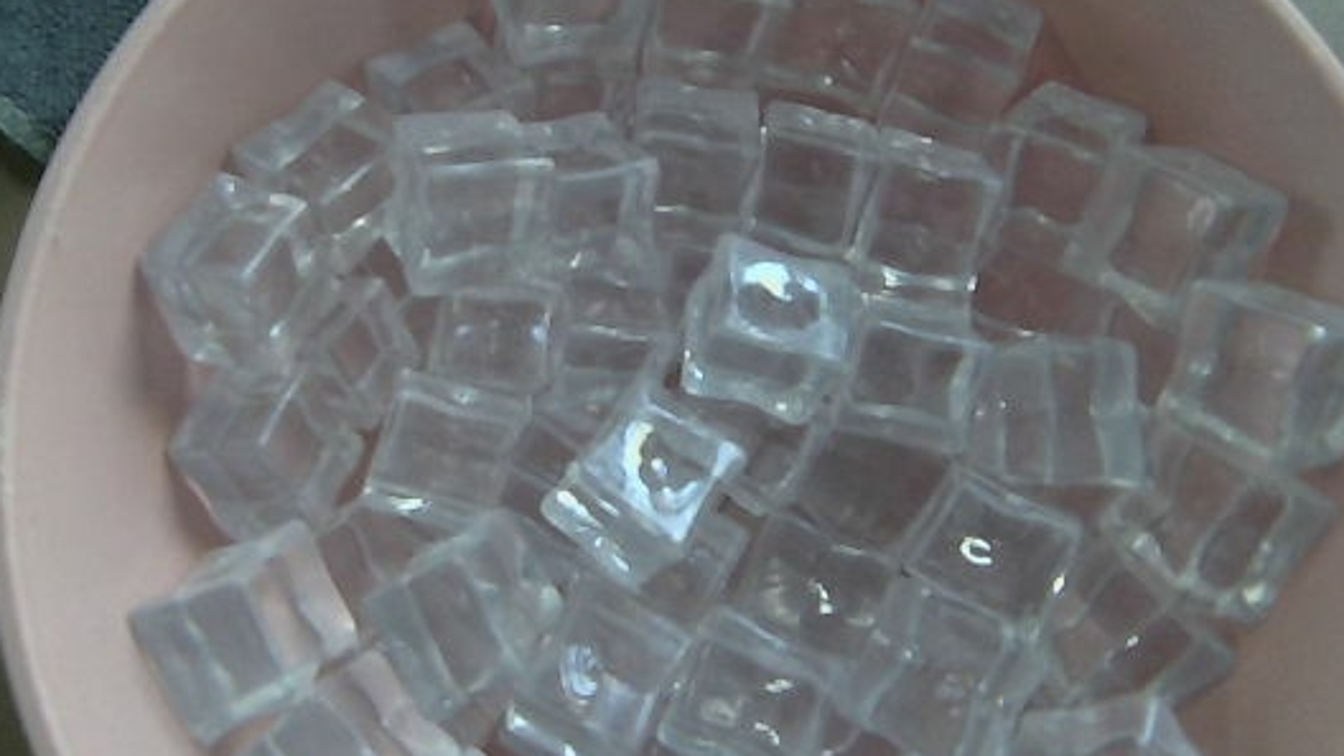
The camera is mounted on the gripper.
How far is the ice at <235, 642> from me, looking through this camera? Report lengths in centimeters. 17.1 cm
Does the ice at <235, 642> stretch wider than 1.5 cm? yes
